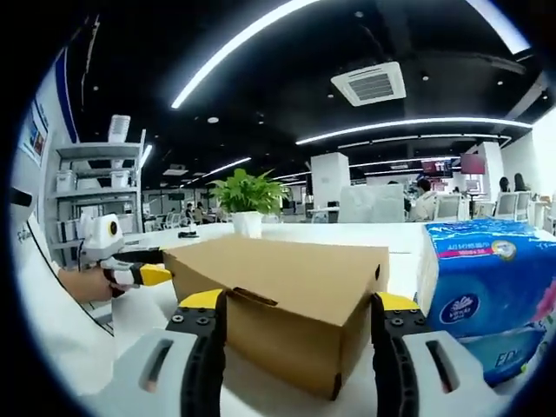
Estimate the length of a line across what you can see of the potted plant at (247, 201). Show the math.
Actual size ≈ 27.9 cm
Opposite edges: (229, 213), (278, 182)
Size in the image = √((278 − 229)² + (213 − 182)²) = 58 px
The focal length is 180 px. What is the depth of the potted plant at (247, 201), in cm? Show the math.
Distance = focal length × actual size / size in the image = 180 × 27.9 / 58 = 86.6 cm
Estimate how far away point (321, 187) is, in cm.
532.0
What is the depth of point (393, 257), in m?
0.409
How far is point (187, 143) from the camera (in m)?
3.769
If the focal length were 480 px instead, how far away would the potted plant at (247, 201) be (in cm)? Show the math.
Distance = focal length × actual size / size in the image = 480 × 27.9 / 58 = 230.9 cm
